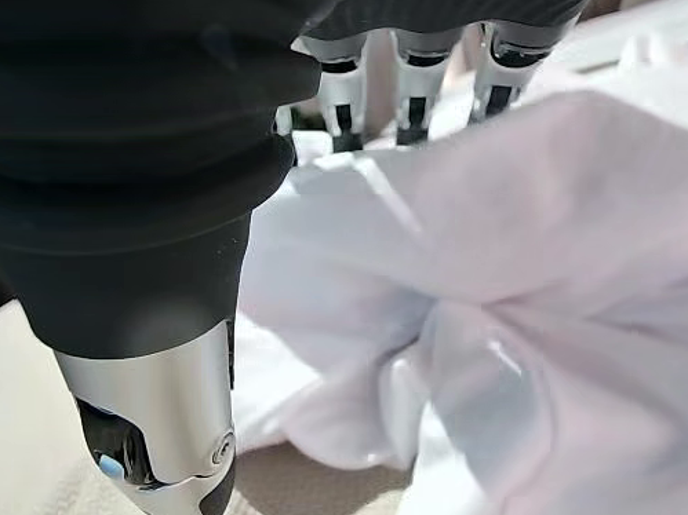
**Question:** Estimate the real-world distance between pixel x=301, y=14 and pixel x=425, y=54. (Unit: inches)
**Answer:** 3.7 inches

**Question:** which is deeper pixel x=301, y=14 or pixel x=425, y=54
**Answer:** pixel x=425, y=54

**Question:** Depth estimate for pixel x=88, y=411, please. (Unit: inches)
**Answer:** 2.9 inches

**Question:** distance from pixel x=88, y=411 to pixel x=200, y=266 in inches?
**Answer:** 1.3 inches

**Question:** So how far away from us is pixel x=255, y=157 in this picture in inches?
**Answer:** 2.4 inches

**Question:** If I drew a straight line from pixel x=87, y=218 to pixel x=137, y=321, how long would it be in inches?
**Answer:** 0.8 inches

